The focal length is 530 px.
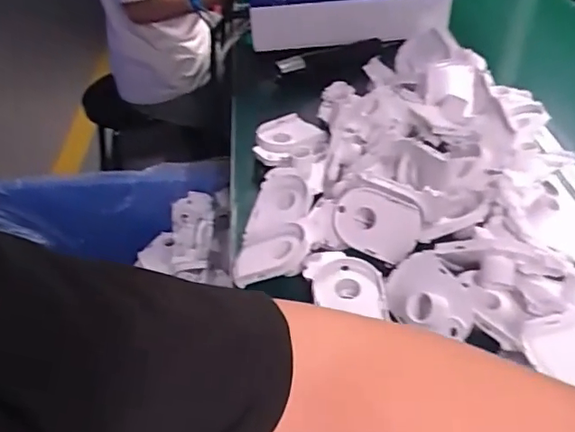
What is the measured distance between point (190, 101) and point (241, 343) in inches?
44.15

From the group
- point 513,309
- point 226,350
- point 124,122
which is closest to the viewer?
point 226,350

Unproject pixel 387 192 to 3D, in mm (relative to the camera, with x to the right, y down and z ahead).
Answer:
(101, -23, 538)

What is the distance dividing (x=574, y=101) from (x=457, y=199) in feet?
2.26

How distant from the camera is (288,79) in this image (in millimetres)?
801

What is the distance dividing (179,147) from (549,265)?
1.03m

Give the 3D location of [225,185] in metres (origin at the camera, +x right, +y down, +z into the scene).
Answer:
(-0.103, -0.050, 0.885)

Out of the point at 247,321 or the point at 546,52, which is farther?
the point at 546,52

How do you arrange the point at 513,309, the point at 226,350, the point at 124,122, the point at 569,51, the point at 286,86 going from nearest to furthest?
the point at 226,350, the point at 513,309, the point at 286,86, the point at 569,51, the point at 124,122

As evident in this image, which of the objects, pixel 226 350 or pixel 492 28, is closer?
pixel 226 350

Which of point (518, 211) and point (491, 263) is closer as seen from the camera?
point (491, 263)

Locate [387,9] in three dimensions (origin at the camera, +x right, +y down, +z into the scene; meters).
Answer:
(0.159, -0.327, 0.848)

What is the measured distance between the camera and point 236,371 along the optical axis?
25.3 cm

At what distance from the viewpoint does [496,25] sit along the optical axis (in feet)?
3.53

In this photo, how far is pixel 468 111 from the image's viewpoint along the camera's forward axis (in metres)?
0.63

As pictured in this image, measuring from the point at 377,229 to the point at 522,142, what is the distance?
0.720 feet

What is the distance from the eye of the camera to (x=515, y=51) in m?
1.09

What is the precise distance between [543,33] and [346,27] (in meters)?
0.46

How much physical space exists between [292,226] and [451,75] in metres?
0.29

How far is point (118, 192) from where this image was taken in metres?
0.90

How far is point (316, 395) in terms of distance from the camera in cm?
25.6

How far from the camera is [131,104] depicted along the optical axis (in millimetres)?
1294

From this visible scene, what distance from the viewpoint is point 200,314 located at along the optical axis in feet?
0.82
